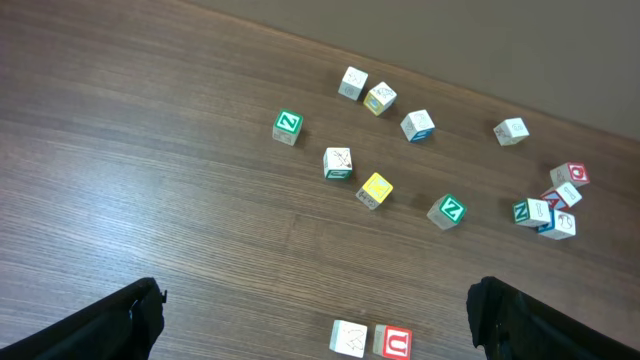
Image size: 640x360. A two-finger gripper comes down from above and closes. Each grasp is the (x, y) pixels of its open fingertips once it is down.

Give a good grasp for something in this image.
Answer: [[357, 180], [386, 207]]

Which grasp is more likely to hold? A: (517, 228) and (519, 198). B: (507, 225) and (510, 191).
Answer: A

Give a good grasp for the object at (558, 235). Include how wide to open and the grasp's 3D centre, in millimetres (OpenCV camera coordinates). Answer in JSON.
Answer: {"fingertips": [[523, 236], [530, 196]], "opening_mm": 65, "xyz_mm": [286, 48, 446]}

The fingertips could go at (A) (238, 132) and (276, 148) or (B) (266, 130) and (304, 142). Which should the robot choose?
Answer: B

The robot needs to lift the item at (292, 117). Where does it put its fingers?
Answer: [[269, 123], [306, 139]]

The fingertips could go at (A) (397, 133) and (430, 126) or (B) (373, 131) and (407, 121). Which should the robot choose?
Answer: A

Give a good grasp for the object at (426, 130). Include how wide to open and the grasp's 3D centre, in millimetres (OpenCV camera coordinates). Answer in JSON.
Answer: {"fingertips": [[401, 113], [425, 146]], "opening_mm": 60, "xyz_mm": [135, -74, 469]}

